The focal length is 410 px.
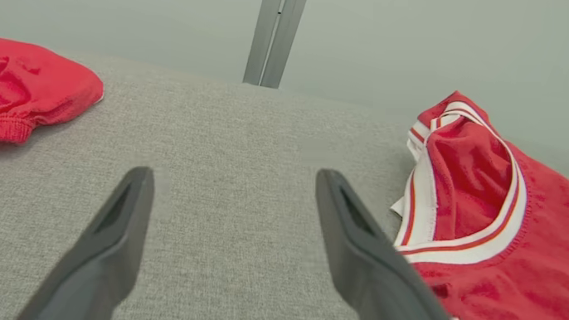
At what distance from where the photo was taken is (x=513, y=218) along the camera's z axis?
30.2cm

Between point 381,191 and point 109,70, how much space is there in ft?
0.940

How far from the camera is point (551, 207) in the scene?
315 mm

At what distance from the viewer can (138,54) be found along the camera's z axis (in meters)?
0.732

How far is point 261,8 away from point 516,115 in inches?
22.85

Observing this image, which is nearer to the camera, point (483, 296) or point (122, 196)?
point (122, 196)

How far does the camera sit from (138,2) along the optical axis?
0.684m

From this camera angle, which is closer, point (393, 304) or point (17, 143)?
point (393, 304)

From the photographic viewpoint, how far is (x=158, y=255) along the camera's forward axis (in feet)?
0.730

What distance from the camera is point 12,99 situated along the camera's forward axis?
0.867 ft

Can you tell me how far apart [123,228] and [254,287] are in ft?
0.525

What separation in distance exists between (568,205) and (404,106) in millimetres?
569

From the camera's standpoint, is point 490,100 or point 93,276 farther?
point 490,100

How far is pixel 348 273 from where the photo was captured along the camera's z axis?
0.277 feet

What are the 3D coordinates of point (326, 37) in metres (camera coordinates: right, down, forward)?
(0.075, -0.226, 0.766)

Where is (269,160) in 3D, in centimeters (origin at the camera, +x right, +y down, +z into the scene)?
(-1.3, 0.0, 33.0)

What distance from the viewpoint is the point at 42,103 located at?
265 mm
